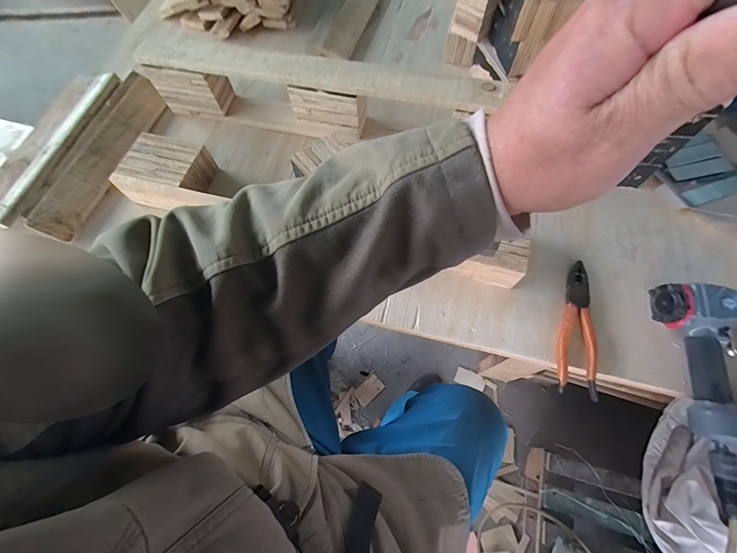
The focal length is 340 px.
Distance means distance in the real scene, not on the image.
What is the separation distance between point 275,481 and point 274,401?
0.158 metres

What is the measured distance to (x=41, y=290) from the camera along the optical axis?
20.0cm

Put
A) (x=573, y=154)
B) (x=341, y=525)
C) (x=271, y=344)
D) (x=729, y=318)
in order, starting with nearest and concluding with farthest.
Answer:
(x=573, y=154) < (x=271, y=344) < (x=341, y=525) < (x=729, y=318)

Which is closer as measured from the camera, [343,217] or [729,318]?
[343,217]

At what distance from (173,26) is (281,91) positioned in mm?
499

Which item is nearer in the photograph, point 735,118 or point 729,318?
point 729,318

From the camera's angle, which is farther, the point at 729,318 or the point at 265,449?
the point at 729,318

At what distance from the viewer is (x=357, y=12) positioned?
854 mm

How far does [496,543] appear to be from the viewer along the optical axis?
91.4cm

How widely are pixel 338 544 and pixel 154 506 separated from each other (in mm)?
233

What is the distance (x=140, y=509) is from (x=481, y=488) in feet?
1.645

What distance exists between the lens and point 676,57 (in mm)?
116

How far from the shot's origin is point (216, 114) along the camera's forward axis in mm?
702

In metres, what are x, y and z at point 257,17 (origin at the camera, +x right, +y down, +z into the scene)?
(-0.274, -0.640, 0.844)

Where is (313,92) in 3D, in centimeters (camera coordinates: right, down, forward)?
(-9.4, -31.3, 58.1)

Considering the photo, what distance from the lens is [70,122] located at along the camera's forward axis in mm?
697

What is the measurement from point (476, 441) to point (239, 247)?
49.4cm

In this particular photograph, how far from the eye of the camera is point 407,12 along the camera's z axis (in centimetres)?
86.9

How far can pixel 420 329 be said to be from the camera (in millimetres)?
507

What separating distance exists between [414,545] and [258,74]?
73.3 centimetres

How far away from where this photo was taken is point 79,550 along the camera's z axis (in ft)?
0.443

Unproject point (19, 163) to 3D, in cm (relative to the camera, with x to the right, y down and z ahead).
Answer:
(-64.6, -20.9, 63.2)

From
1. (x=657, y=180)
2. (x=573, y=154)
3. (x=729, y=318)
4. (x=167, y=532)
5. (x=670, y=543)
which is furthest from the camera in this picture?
(x=670, y=543)
